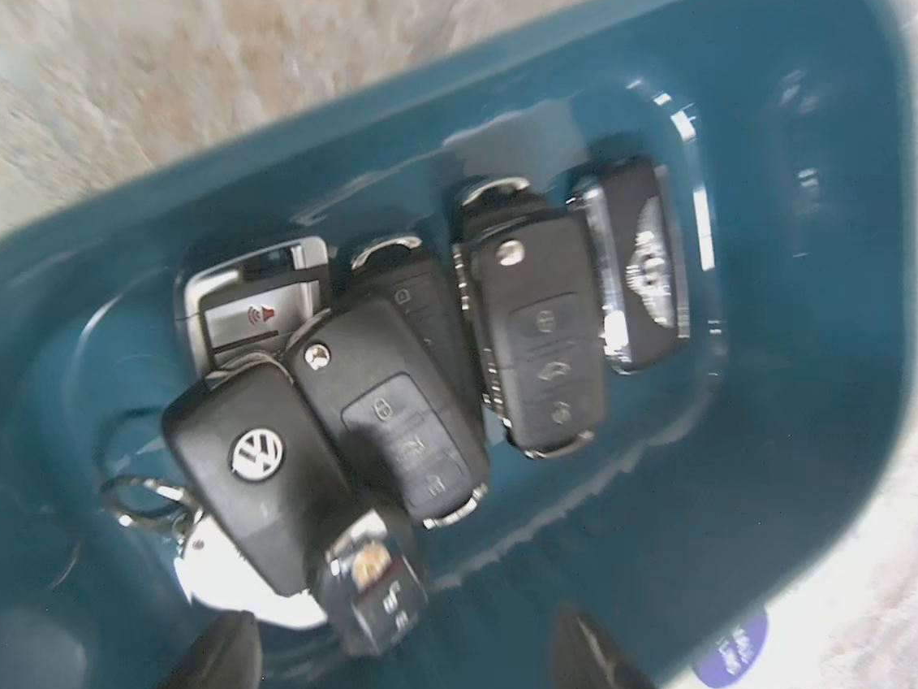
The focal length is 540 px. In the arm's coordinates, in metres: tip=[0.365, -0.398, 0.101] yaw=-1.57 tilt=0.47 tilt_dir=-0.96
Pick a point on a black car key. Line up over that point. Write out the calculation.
Black car key: at (394, 417)
Where the gripper would land: (344, 511)
Gap right in the picture: about 0.014 m
Gap up in the picture: about 0.020 m
Picture right, in the arm's axes = (cos(yaw), sin(yaw)) = (cos(-1.57), sin(-1.57)) = (0.001, -1.000)
Picture up, in the arm's axes = (-sin(yaw), cos(yaw)) = (1.000, 0.001)
Move = gap right * picture right + gap up * picture up = 0.014 * (0.001, -1.000) + 0.020 * (1.000, 0.001) = (0.020, -0.014) m
Goal = tip + move = (0.365, -0.398) + (0.020, -0.014) = (0.385, -0.412) m
Length of the move = sqrt(0.020^2 + (-0.014)^2) = 0.024 m
Lined up before moving (within 0.02 m)? 0.024 >= 0.02, so no
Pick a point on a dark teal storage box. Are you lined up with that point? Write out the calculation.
Dark teal storage box: at (734, 68)
Where the gripper would land: (344, 511)
Gap right in the picture: about 0.126 m
Gap up in the picture: about 0.105 m
Picture right, in the arm's axes = (cos(yaw), sin(yaw)) = (cos(-1.57), sin(-1.57)) = (0.001, -1.000)
Picture up, in the arm's axes = (-sin(yaw), cos(yaw)) = (1.000, 0.001)
Move = gap right * picture right + gap up * picture up = 0.126 * (0.001, -1.000) + 0.105 * (1.000, 0.001) = (0.105, -0.126) m
Goal = tip + move = (0.365, -0.398) + (0.105, -0.126) = (0.470, -0.524) m
Length of the move = sqrt(0.105^2 + (-0.126)^2) = 0.164 m
Lined up (within 0.02 m)? 0.164 >= 0.02, so no
